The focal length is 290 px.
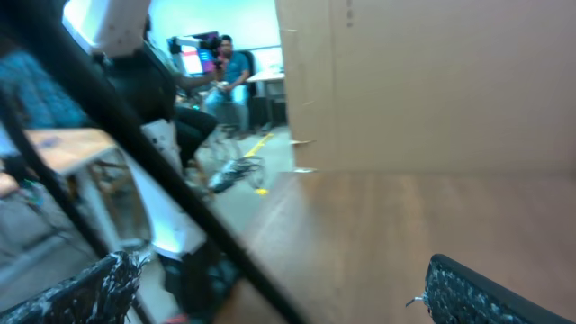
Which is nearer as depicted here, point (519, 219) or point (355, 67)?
point (519, 219)

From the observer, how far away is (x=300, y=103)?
890mm

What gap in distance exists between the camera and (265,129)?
13.776 ft

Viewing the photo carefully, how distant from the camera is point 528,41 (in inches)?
26.27

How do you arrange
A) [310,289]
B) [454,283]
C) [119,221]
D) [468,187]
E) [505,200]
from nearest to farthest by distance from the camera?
[454,283] → [310,289] → [505,200] → [468,187] → [119,221]

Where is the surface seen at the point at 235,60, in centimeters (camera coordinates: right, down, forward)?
(-63.2, -126.1, 368.1)

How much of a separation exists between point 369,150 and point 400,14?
0.38m

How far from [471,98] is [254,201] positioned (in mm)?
2011

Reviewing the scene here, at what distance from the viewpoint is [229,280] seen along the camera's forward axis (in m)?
0.55

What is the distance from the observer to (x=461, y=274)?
3.05 inches

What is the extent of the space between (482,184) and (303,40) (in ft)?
2.06

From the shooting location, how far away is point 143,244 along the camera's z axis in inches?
79.22

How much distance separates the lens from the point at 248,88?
12.957ft

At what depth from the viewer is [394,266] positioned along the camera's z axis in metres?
0.56

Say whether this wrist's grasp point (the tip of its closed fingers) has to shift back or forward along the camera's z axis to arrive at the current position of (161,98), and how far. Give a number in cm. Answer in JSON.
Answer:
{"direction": "forward", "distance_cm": 26.6}

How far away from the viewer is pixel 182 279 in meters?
0.44

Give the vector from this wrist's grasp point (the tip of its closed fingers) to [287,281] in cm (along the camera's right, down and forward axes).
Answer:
(0.4, 20.0, 47.2)

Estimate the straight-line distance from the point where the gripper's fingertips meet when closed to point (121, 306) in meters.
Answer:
0.05

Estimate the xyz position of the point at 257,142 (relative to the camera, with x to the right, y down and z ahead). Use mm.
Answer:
(-357, -233, 3794)

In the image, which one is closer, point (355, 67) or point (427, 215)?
point (427, 215)

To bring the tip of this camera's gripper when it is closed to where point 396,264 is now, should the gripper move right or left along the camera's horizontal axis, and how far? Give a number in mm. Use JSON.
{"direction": "right", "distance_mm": 219}

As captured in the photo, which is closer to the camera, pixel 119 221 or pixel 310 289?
pixel 310 289

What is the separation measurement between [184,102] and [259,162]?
1157mm

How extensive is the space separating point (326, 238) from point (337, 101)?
405 millimetres

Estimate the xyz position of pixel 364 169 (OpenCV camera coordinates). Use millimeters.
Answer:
(253, 29, 929)

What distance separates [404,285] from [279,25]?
2.301ft

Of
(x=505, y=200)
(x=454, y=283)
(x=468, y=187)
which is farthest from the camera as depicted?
(x=468, y=187)
